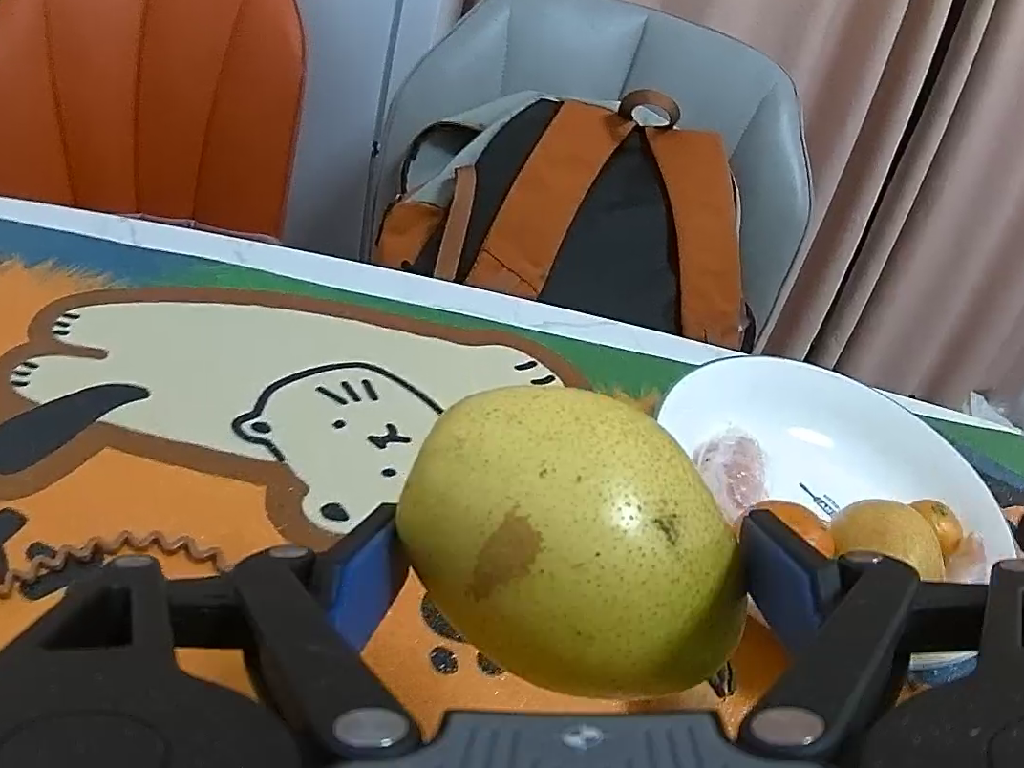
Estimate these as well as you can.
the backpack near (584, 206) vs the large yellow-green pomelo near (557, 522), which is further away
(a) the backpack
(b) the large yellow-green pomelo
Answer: (a) the backpack
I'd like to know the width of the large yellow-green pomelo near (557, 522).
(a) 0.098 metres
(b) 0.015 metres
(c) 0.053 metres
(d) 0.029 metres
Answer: (c) 0.053 metres
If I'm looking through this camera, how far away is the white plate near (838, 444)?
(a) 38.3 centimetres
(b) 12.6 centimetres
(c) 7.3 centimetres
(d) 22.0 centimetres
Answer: (a) 38.3 centimetres
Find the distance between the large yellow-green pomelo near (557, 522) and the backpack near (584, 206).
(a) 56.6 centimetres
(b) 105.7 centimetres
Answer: (a) 56.6 centimetres
